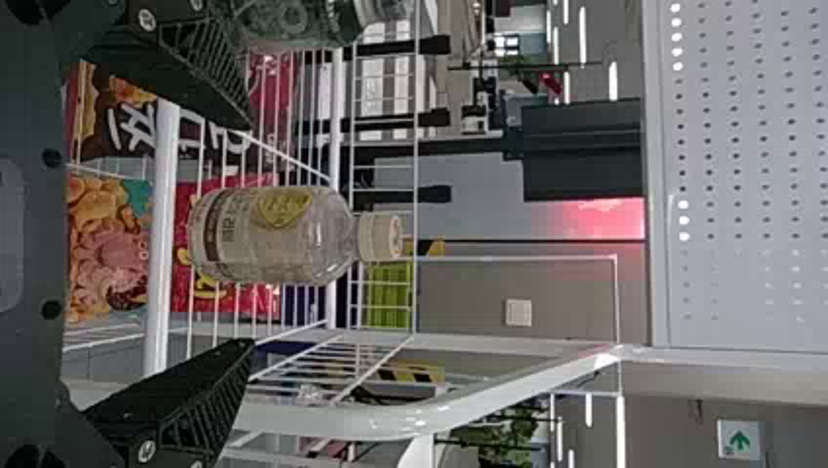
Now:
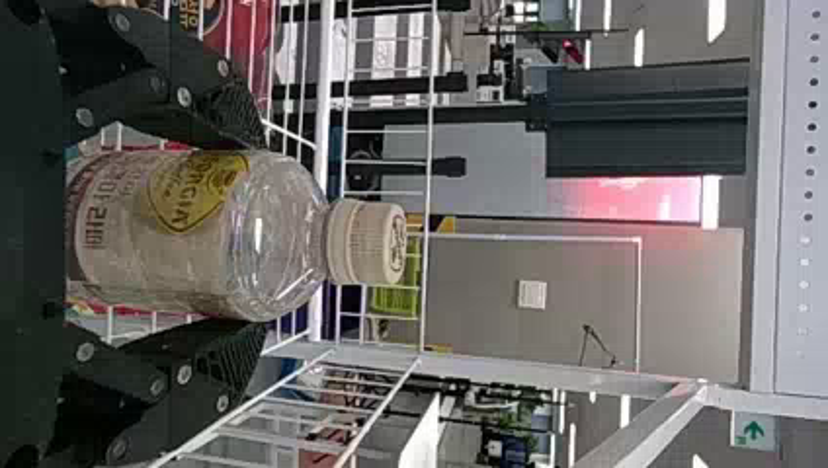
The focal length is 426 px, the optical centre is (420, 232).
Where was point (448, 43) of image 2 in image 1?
[433, 79]
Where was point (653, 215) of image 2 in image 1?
[630, 234]
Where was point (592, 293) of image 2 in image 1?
[575, 309]
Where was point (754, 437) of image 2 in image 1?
[741, 447]
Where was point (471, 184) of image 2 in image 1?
[458, 209]
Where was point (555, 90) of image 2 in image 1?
[527, 124]
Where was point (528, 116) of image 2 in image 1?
[505, 146]
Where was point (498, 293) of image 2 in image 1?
[487, 312]
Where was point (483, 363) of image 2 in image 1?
[461, 337]
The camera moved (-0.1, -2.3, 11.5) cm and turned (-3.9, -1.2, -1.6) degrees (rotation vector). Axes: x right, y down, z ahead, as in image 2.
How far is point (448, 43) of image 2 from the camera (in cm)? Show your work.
In image 1: (433, 79)
Lens distortion: small
With the camera's turn undone = (433, 79) rotated by (3.9, 1.2, 1.6) degrees = (447, 46)
Parallax in y = 46 − 43 = 3 px, too small to triangulate
Estimated depth ≈ 604.8 cm
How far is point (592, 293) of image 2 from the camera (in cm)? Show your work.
In image 1: (575, 309)
Lens distortion: small
With the camera's turn undone = (575, 309) rotated by (3.9, 1.2, 1.6) degrees = (582, 284)
Parallax in x = 582 − 592 = -10 px
Pixels from centre = 582 − 420 = 162 px
Depth = (focal length × move right − pixels from centre × move ahead) ÷ parallax = (426 × (-0.1) − 162 × 11.5) ÷ (-10) = (-42.6 − 1863) ÷ (-10) = -1905.6 ÷ (-10) = 190.6 cm
